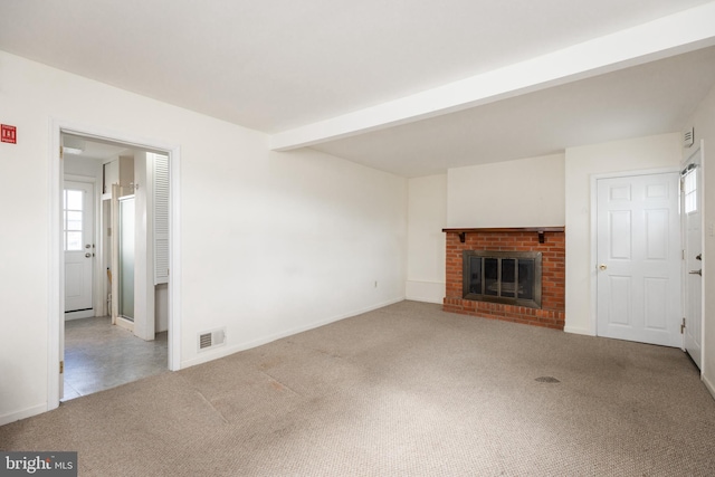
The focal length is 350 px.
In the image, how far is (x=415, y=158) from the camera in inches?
203

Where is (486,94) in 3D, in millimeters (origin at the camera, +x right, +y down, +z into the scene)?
(942, -1052, 2545)

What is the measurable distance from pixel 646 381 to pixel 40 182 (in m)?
4.97

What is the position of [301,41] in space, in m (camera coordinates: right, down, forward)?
(-0.35, -1.22, 2.16)

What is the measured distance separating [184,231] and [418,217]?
4.40 metres

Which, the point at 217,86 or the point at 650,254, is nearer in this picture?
the point at 217,86

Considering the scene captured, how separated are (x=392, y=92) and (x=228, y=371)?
2861 mm

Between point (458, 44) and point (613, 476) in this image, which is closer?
point (613, 476)

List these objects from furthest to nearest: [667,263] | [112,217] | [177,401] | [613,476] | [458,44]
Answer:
[112,217]
[667,263]
[177,401]
[458,44]
[613,476]

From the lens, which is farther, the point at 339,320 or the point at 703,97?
the point at 339,320

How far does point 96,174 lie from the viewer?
218 inches

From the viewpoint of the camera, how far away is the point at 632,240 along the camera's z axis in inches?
161

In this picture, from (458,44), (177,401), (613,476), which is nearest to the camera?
(613,476)

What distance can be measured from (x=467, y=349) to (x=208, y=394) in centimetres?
260

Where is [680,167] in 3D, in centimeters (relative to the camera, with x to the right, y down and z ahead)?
(352, -78, 380)

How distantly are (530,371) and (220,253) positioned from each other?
3.19 meters

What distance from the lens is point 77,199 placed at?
541cm

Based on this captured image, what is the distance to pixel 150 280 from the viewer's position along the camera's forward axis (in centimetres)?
426

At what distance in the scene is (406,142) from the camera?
434cm

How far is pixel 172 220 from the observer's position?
126 inches

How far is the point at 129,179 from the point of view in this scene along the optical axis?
5.12 metres

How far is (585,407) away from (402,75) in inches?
108

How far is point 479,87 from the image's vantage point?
2.57 metres
